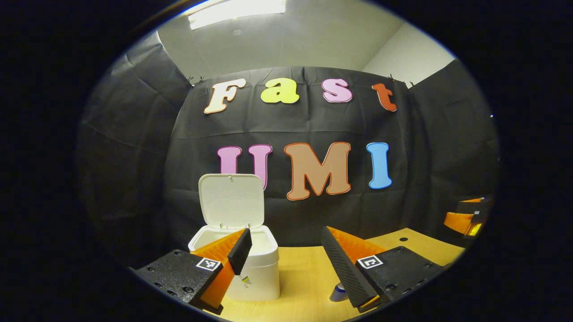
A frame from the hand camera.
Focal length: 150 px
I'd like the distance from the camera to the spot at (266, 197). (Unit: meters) The spot at (266, 197) sits about 0.655 m away.
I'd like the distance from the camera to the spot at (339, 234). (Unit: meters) The spot at (339, 234) sits about 0.117 m away.
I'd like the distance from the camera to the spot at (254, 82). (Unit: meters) The spot at (254, 82) sits about 0.766 m away.
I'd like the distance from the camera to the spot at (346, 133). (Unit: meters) The spot at (346, 133) sits about 0.650 m away.
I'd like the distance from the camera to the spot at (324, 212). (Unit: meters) The spot at (324, 212) sits about 0.635 m away.
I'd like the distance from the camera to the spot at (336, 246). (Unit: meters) The spot at (336, 246) sits about 0.095 m away.
